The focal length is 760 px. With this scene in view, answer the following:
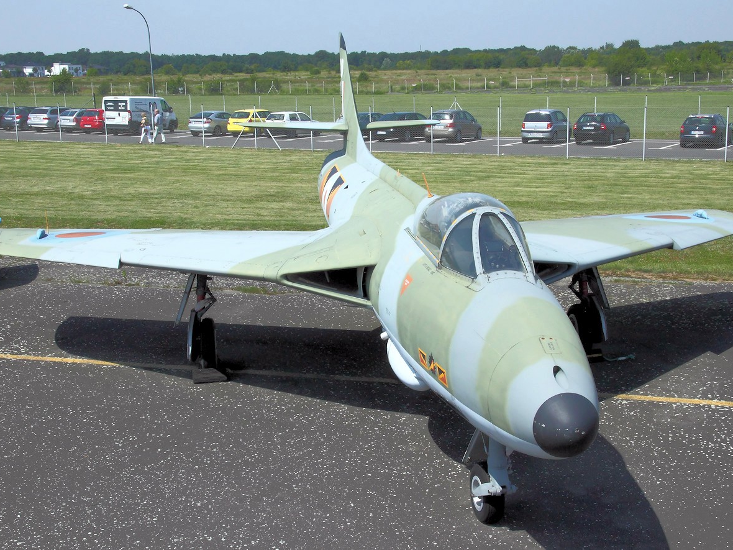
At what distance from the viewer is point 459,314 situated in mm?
6468

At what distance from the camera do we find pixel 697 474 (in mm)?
7474

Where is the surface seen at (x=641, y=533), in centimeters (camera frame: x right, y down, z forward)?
(239, 225, 655)

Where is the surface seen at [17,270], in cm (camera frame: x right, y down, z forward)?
(-710, -10, 1547)

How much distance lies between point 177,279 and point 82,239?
149 inches

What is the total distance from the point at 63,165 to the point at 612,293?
2575 centimetres

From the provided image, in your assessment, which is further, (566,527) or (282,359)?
(282,359)

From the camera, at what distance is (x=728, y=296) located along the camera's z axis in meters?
13.0

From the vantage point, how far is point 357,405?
9.24 meters

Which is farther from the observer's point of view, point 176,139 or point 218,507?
point 176,139

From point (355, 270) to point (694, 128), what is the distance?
31291mm

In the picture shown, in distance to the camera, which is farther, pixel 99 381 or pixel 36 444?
pixel 99 381

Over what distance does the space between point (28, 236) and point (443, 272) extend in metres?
6.84

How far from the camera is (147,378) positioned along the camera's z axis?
10128mm

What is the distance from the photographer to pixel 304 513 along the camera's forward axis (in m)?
6.95

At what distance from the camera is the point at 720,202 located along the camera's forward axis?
2135 cm

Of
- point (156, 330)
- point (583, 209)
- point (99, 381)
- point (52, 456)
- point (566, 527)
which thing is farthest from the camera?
point (583, 209)

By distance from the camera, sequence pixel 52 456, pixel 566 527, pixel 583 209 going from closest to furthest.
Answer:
pixel 566 527 → pixel 52 456 → pixel 583 209

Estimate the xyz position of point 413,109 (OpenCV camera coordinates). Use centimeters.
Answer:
(356, -1255, 5734)

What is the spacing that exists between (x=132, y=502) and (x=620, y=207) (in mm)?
17030

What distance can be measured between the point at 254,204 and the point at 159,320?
34.6ft

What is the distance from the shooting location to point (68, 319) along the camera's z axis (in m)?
12.5

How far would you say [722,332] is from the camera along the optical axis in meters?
11.4
